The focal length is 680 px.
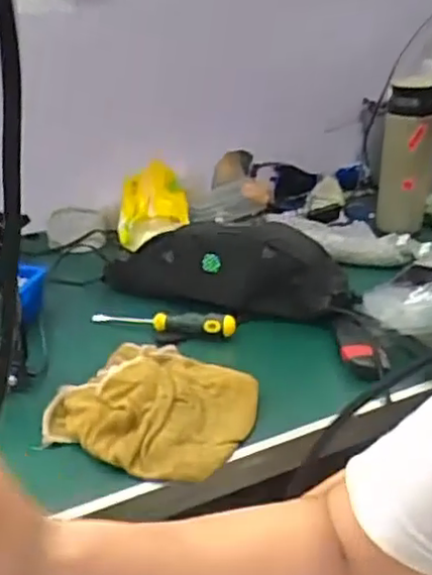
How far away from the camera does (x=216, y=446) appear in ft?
1.747

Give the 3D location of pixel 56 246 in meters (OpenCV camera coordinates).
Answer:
(-0.234, -0.059, 0.994)

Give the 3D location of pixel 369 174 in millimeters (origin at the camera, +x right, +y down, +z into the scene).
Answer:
(262, -192, 1180)

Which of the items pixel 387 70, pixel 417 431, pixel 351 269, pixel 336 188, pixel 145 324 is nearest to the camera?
pixel 417 431

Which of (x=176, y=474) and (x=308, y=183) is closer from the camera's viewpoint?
(x=176, y=474)

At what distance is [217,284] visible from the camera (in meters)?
0.766

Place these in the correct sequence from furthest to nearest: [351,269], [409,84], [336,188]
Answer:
1. [336,188]
2. [409,84]
3. [351,269]

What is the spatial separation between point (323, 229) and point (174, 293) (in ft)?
0.833

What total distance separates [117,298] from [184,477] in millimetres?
358

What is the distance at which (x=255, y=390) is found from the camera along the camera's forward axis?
1.955 feet

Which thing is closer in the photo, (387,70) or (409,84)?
(409,84)

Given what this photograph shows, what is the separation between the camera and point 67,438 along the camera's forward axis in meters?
0.551

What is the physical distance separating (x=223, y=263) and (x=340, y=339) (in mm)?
161

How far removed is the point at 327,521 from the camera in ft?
1.005

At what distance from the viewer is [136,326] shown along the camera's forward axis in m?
0.745

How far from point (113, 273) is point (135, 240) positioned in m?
0.098

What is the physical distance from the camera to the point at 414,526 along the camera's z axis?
27.3 cm

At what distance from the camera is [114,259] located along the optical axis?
88.7 centimetres

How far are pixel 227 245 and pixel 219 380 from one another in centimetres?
19.6

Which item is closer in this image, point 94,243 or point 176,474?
point 176,474

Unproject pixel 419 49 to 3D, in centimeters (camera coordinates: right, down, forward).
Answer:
(31.9, -37.0, 110.4)

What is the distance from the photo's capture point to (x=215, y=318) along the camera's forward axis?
0.708 metres

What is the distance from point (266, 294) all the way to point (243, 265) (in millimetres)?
41
